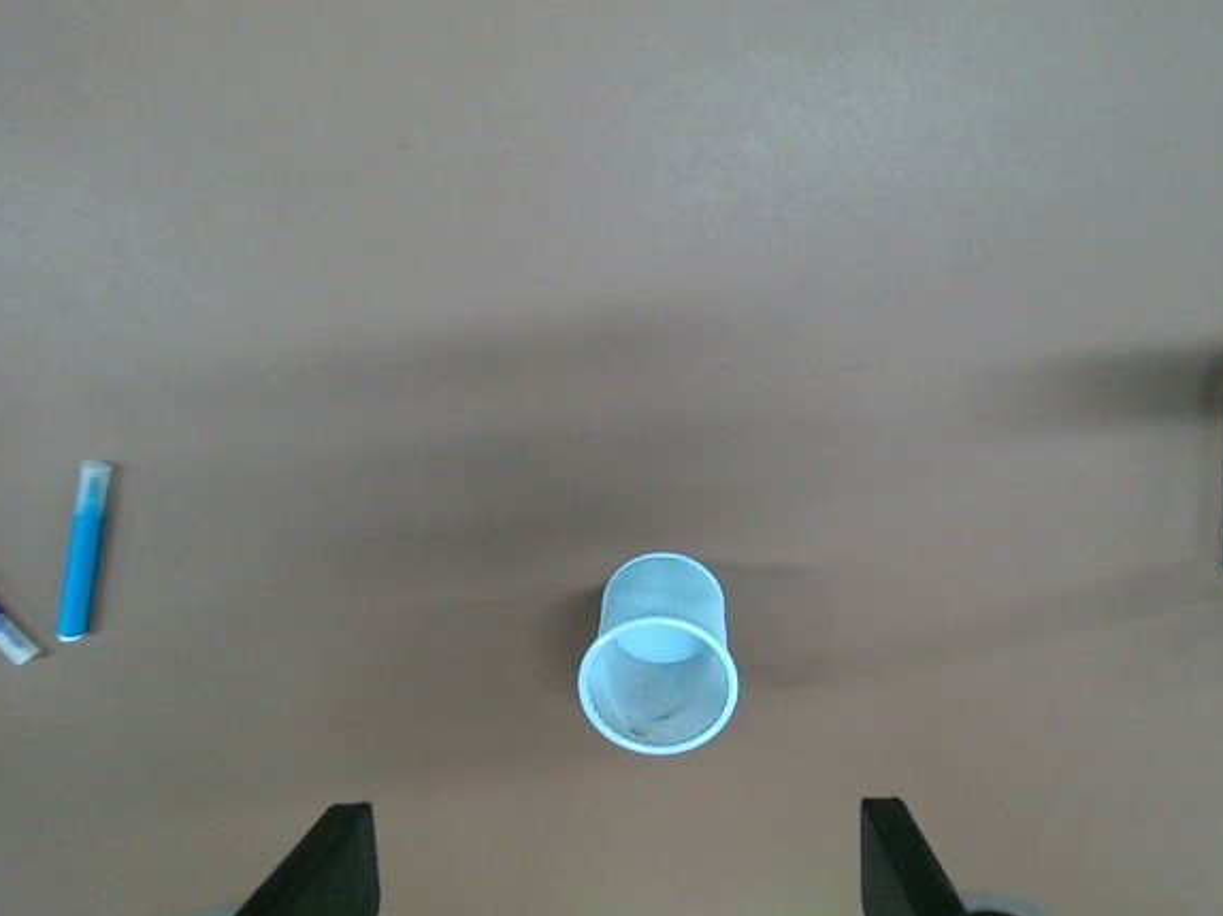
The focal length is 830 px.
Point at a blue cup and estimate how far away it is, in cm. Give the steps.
Position in the image: (657, 672)
Opposite edges: (637, 560), (670, 753)
Span in the image = √((670 - 637)² + (753 - 560)²) = 196 px
Physical span ≈ 12.5 cm
Depth = focal length × physical span / span in the image = 830 × 12.5 / 196 = 52.9 cm
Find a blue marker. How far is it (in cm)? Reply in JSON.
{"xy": [88, 522], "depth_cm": 53.2}
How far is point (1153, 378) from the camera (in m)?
0.495
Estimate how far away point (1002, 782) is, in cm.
59.6
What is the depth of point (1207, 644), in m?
0.554
